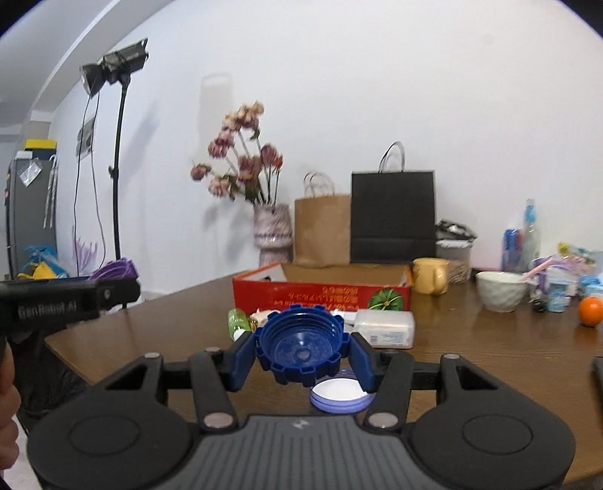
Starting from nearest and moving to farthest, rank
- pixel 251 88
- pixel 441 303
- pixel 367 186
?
pixel 441 303, pixel 367 186, pixel 251 88

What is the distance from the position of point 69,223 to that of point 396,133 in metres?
2.526

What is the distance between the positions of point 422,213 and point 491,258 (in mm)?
305

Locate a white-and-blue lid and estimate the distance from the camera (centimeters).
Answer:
[339, 394], 25.3 centimeters

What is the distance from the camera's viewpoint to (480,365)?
0.952ft

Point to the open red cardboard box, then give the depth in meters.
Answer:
(320, 291), 0.479 meters

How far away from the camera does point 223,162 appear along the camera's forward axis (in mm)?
1076

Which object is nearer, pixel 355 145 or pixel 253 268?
pixel 355 145

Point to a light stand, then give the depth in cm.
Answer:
[117,158], 88.1 cm

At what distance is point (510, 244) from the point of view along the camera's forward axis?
68.5 centimetres

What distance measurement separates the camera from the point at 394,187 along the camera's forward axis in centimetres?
75.3

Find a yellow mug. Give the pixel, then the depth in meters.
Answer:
(432,275), 0.621 meters

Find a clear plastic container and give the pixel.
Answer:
[384,328]

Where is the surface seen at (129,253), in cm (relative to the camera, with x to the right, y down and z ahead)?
(-102.6, -11.0, 143.0)

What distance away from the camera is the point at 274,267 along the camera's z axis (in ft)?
2.324

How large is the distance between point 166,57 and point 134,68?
0.494 meters

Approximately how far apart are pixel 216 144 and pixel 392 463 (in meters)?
0.907

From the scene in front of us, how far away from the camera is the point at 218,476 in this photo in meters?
0.038

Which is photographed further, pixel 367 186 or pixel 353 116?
pixel 353 116

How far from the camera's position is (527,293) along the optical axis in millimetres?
569

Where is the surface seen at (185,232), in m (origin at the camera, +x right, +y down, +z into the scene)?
(-0.544, -0.185, 1.222)

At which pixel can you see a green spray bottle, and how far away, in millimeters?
[237, 320], 419 millimeters

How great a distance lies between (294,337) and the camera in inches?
5.77
